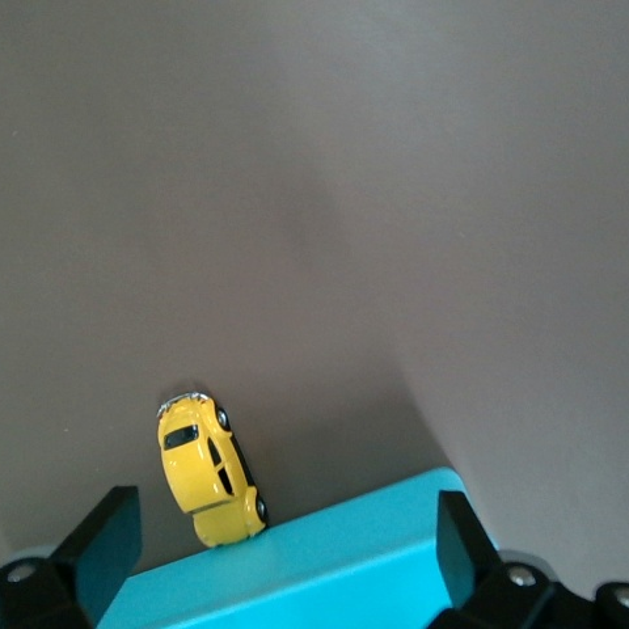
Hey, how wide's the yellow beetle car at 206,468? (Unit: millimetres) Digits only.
51
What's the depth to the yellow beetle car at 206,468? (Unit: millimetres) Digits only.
325
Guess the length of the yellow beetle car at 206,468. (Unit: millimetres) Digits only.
107
